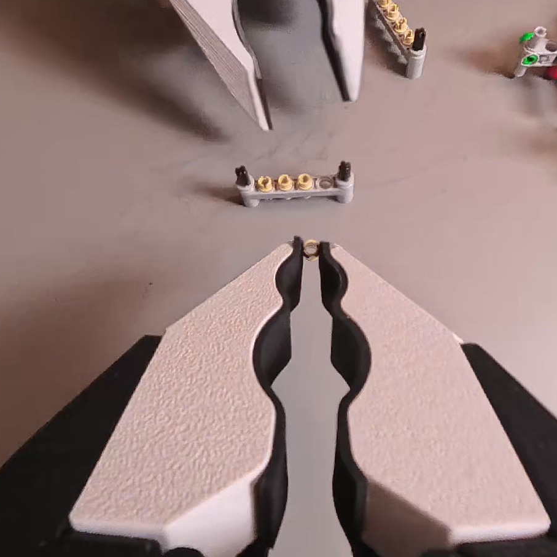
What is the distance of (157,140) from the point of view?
9.19 inches

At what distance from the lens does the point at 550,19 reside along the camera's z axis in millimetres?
228

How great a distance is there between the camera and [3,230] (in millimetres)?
228

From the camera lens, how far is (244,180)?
201mm

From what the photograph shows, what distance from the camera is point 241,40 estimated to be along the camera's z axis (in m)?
0.182

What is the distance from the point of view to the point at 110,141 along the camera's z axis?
236 millimetres

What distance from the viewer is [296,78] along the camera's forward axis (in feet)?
0.771

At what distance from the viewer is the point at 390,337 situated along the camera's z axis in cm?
9.5
